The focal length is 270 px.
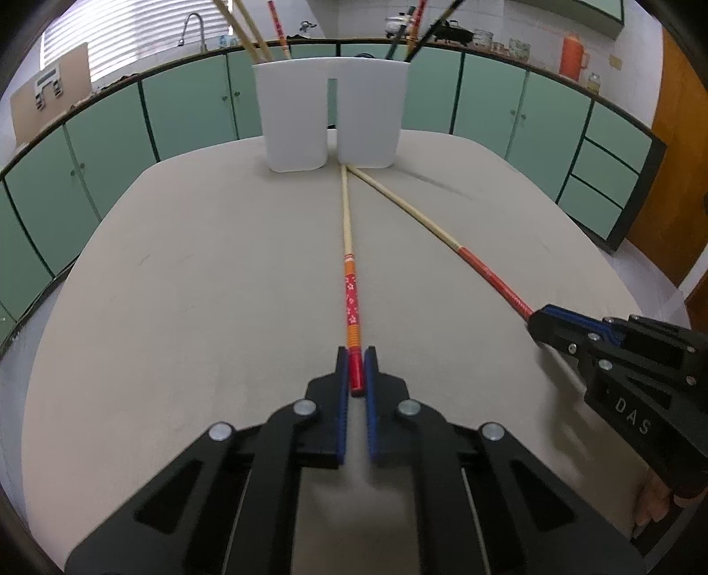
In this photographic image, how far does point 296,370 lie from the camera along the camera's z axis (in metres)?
0.12

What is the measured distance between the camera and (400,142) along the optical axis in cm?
34.2

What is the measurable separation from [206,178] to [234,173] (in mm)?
37

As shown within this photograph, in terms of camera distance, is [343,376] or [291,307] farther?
[291,307]

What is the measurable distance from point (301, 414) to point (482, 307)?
0.402 ft

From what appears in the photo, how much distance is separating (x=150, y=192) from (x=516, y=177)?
0.48 m

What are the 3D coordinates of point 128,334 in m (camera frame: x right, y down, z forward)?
(-0.148, 0.029, 0.129)

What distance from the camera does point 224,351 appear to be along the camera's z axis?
0.13 meters

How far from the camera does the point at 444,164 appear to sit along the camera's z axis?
29.6 centimetres

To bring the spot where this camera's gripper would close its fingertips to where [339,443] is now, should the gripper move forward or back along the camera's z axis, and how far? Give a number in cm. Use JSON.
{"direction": "back", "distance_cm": 6.3}

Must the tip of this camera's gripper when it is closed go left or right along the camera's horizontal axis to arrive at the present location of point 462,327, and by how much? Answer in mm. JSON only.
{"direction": "right", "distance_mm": 59}

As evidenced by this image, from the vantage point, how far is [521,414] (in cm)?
10.7

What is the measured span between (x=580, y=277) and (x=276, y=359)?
0.787ft

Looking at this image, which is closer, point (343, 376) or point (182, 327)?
point (343, 376)

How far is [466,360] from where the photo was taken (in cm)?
12.8

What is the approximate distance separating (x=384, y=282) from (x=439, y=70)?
1.67 meters

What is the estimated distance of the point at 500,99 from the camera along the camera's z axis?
1.04 meters

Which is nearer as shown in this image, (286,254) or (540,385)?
(540,385)

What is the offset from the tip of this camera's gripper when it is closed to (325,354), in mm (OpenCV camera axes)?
(-15, -3, 0)

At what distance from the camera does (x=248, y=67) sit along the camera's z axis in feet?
3.49

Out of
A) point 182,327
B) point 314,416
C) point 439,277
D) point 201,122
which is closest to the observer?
point 314,416

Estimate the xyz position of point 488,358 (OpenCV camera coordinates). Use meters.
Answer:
(0.070, 0.036, 0.129)

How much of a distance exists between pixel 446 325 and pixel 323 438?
9.8 cm

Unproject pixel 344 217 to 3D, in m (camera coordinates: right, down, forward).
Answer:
(-0.008, -0.055, 0.200)

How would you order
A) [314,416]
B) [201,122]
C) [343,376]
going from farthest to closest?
[201,122]
[343,376]
[314,416]

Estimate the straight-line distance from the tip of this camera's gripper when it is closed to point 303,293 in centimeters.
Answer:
5.1

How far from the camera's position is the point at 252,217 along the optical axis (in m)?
0.21
